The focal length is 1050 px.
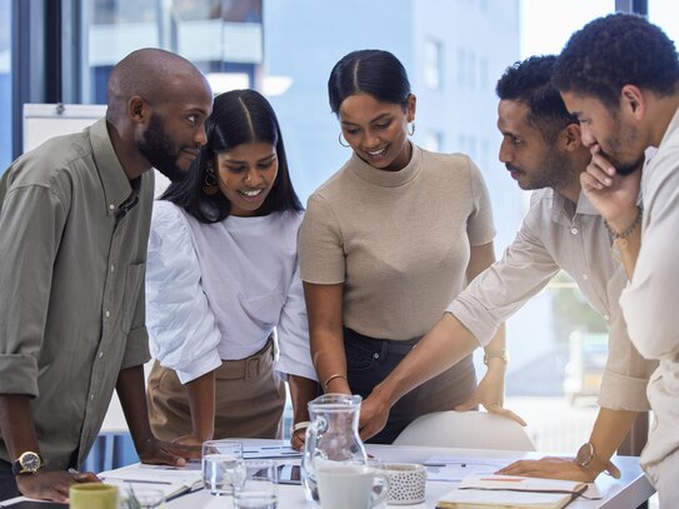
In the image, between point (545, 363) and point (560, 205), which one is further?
point (545, 363)

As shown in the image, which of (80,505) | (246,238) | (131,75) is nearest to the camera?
(80,505)

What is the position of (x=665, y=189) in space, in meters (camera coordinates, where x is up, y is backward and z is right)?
(0.10, -1.65, 0.51)

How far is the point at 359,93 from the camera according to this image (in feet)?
8.58

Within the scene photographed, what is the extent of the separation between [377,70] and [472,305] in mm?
634

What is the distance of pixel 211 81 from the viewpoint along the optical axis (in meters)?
4.59

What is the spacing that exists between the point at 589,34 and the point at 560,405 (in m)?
2.76

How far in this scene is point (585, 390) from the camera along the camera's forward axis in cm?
436

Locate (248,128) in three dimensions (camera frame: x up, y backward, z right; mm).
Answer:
(317, -2634, -229)

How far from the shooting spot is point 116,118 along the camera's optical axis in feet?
7.52

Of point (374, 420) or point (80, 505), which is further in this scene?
point (374, 420)

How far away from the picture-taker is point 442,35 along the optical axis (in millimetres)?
4445

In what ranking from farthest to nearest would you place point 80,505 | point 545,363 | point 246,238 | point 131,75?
1. point 545,363
2. point 246,238
3. point 131,75
4. point 80,505

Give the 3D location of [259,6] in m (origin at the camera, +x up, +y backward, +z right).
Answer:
(1.09, -4.61, -0.35)

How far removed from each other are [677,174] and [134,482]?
1198mm

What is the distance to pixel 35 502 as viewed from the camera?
190cm

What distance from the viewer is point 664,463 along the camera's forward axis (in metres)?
1.76

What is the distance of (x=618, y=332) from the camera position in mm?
2234

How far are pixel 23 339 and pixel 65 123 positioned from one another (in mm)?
2340

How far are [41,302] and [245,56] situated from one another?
2746mm

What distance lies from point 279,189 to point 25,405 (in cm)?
101

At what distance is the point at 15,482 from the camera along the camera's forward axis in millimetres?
2121
